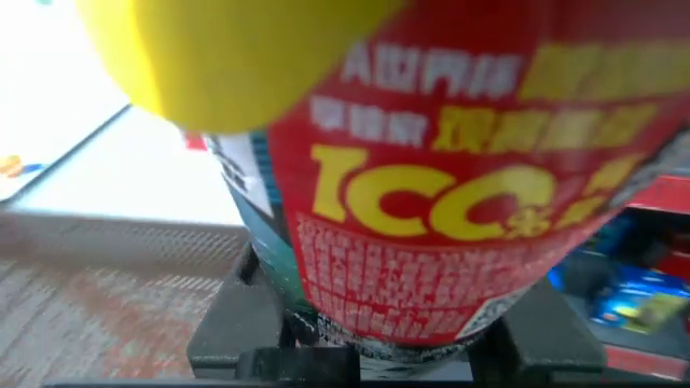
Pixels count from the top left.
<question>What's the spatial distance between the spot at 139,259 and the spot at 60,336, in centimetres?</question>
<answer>11.9 cm</answer>
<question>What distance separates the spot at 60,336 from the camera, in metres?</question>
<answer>0.412 m</answer>
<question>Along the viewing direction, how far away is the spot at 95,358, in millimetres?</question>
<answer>397 mm</answer>
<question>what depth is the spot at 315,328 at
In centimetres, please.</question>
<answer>7.2 cm</answer>
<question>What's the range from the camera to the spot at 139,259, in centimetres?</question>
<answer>45.3 cm</answer>
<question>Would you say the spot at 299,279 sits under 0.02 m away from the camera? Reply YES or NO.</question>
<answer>NO</answer>
